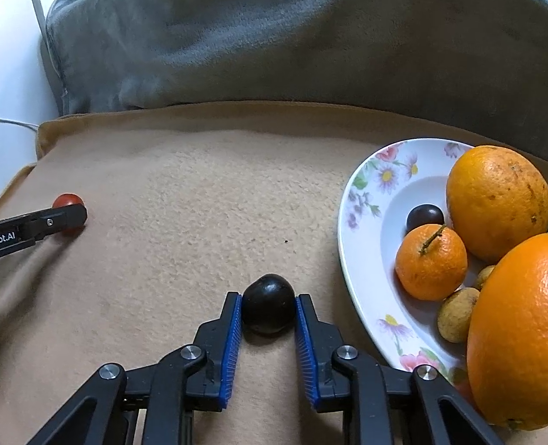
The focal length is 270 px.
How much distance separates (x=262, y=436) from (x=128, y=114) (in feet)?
1.063

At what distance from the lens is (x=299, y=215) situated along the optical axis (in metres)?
0.163

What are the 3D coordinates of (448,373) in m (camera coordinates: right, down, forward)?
(0.070, 0.059, 0.077)

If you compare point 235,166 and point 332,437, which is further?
point 235,166

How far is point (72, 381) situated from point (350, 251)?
165mm

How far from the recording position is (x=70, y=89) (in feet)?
0.855

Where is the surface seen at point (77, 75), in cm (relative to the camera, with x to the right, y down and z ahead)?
(-26.0, -20.2, 24.7)

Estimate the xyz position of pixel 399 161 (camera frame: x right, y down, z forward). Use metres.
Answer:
(0.079, -0.039, 0.153)

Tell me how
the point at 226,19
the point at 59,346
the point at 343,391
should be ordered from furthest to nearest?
the point at 226,19
the point at 59,346
the point at 343,391

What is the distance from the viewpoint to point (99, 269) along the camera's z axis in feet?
0.489

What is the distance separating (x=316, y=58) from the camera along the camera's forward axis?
178 mm

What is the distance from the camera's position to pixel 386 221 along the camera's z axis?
0.137 meters

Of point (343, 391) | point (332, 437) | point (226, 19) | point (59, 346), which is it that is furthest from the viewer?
point (226, 19)

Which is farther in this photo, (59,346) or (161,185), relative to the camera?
(161,185)

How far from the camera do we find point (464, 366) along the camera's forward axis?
0.266 feet

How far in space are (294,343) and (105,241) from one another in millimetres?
146

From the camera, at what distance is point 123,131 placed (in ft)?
0.846

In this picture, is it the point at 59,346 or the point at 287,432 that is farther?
the point at 59,346

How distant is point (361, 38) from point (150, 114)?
22.4cm

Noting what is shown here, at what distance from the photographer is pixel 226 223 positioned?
0.536ft

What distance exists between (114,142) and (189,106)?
9.4 cm

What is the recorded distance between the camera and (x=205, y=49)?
0.188 meters

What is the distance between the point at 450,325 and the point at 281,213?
0.375ft
